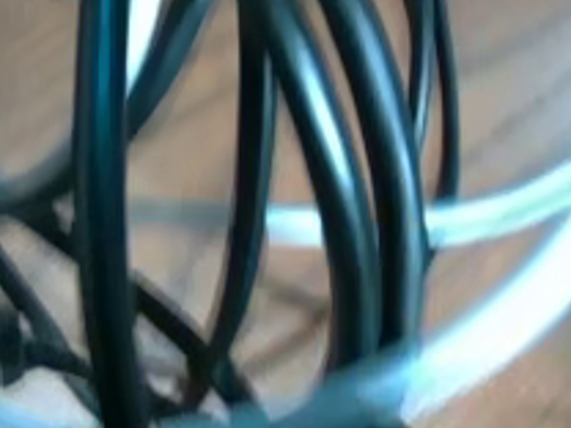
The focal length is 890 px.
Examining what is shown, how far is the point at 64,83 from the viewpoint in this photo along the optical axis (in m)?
0.25

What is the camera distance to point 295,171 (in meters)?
0.29

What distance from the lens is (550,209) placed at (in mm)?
349

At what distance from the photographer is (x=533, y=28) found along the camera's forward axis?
350 mm

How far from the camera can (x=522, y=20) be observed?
13.68 inches

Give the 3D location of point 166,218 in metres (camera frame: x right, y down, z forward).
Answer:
(-0.036, 0.001, 0.264)

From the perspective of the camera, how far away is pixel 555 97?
0.35 meters

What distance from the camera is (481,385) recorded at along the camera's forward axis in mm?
328

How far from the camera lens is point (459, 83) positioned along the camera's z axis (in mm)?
329

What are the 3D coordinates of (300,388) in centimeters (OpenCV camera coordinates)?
(0.3, 5.3, 28.7)

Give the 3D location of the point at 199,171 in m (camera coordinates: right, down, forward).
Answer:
(-0.027, -0.013, 0.270)

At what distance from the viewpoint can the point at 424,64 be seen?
0.32 metres
